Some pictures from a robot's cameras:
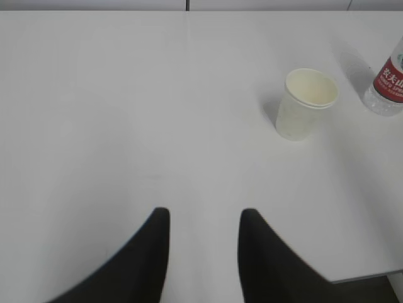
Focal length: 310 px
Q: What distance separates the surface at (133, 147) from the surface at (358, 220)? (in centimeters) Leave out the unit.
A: 30.1
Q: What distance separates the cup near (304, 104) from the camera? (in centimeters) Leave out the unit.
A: 38.4
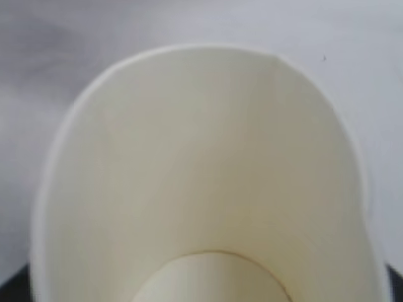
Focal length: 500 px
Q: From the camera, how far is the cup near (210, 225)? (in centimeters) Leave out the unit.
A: 15.7
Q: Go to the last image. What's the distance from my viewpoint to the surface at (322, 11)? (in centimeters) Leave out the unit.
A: 25.2
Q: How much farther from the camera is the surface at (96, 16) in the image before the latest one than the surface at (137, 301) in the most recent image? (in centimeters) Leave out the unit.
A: 47.0
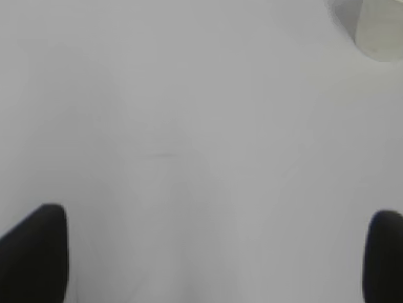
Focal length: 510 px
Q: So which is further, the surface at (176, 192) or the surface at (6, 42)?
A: surface at (6, 42)
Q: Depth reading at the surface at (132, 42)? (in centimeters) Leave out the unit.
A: 48.5
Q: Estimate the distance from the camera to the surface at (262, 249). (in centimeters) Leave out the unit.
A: 37.3
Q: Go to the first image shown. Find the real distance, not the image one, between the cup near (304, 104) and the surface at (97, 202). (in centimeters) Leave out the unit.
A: 27.8
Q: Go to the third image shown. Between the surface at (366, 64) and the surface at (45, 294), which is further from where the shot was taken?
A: surface at (366, 64)
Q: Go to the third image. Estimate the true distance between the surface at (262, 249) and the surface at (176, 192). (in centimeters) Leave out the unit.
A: 7.5
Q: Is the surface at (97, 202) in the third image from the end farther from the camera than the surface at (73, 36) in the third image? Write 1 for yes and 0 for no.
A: 0
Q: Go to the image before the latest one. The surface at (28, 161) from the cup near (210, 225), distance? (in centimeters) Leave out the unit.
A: 9.0
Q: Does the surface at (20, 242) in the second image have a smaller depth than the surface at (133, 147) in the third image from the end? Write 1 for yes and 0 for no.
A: 1
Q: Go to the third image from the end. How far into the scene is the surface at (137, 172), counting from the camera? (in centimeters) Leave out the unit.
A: 40.0
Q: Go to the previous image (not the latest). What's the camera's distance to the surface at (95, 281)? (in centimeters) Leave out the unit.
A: 11.2
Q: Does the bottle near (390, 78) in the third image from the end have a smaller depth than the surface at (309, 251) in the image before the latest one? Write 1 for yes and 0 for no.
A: 0
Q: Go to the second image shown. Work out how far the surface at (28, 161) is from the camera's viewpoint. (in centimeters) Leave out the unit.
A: 20.6
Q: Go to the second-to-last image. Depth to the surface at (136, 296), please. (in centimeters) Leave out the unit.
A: 16.0
